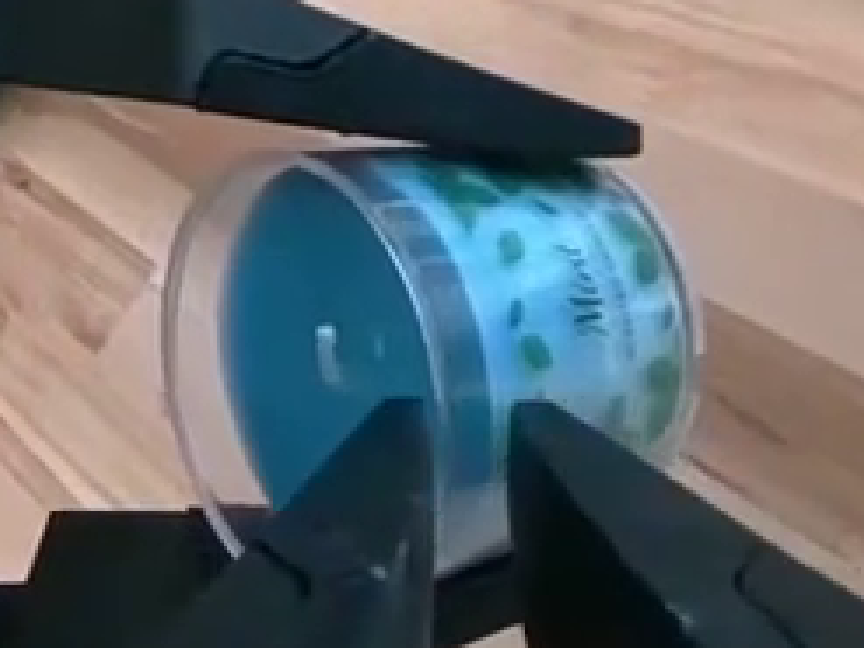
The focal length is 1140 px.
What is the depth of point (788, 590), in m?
0.07
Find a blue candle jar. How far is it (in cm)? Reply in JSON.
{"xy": [393, 274], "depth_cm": 11.3}
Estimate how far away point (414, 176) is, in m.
0.12
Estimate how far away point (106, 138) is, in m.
0.51
